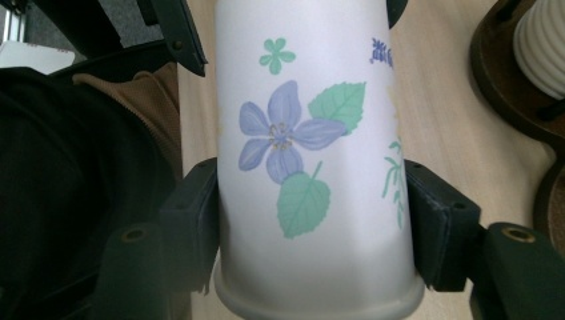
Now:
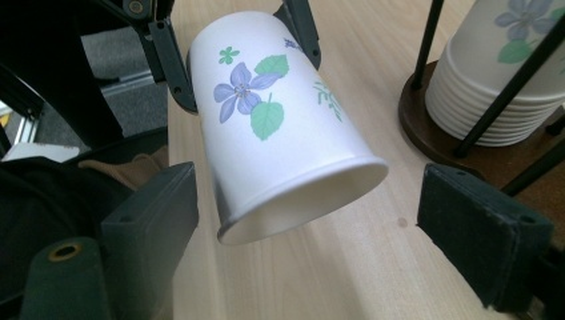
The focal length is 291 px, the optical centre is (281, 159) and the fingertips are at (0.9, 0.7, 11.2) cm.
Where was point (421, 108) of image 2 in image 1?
[506, 48]
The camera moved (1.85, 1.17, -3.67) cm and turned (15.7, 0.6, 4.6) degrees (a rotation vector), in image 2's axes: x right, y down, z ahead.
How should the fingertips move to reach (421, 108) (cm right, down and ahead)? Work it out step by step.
Same point in image 1: (506, 48)
Lens distortion: small
Without the rotation = (506, 48) rotated by (-15.7, -0.6, -4.6) degrees = (480, 117)
Disparity in x = 480 - 421 = 59 px
Pixels from centre = 480 - 281 = 199 px
Depth = (focal length * move right - pixels from centre * move ahead) / disparity = (291 * 1.85 - 199 * (-3.67)) / 59 = (538.35 - (-730.33)) / 59 = 1268.68 / 59 = 21.5 cm
Right of the camera = (x - centre x) * depth / focal length = (421 - 281) * 21.5 / 291 = 10.3 cm
Down from the camera = (y - centre y) * depth / focal length = (108 - 159) * 21.5 / 291 = -3.8 cm
Offset = (right, down, depth) - fingertips = (10.3, -3.8, 21.5) - (0.9, 0.7, 11.2) = (9.4, -4.5, 10.3) cm
Would closing now pinch that exact spot? no
